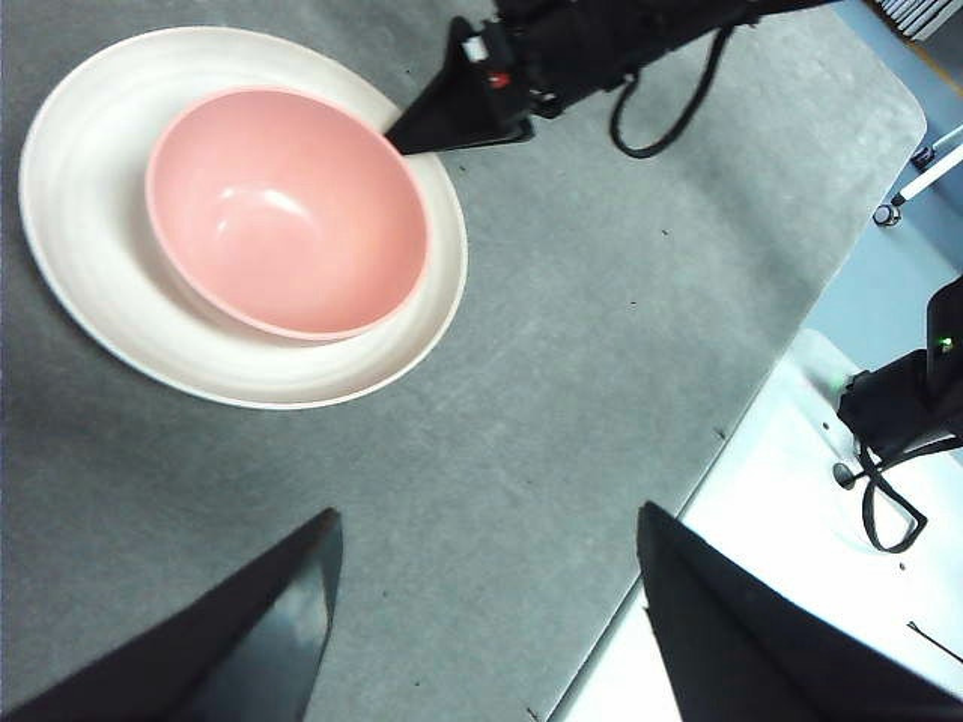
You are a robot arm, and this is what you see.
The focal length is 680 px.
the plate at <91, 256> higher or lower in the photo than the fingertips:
higher
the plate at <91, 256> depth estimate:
31.9 centimetres
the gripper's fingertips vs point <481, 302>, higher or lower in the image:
lower
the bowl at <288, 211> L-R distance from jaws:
left 11.4 centimetres
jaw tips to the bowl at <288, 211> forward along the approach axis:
27.7 centimetres
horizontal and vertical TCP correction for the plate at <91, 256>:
left 18.7 centimetres; up 0.5 centimetres
